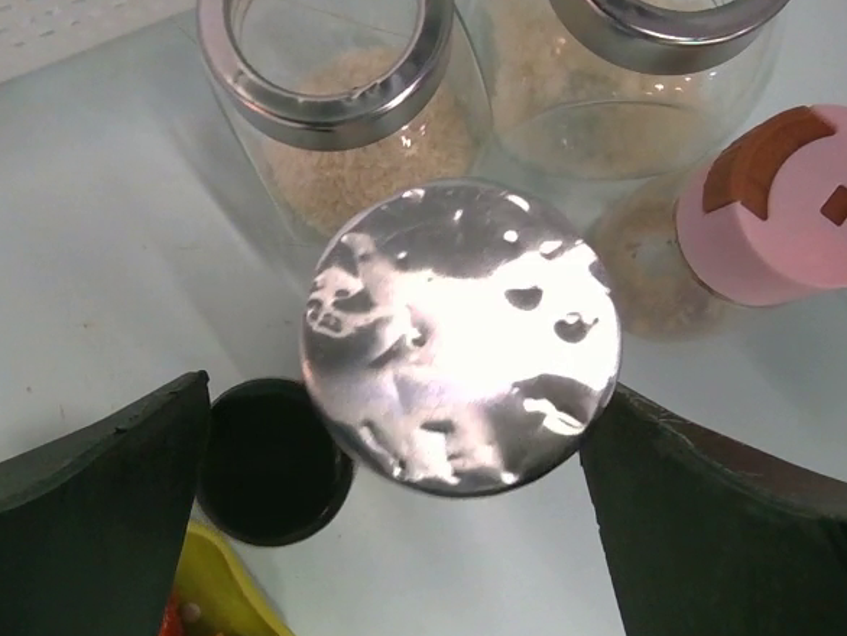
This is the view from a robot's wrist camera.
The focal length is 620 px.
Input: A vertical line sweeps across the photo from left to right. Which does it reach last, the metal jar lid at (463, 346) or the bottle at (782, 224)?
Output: the bottle
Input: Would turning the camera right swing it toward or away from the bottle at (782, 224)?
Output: toward
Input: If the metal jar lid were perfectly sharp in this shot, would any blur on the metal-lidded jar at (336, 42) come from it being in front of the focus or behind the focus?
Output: behind the focus
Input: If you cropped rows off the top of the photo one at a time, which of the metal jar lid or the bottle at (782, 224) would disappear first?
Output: the bottle
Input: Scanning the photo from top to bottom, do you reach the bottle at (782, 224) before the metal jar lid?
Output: yes
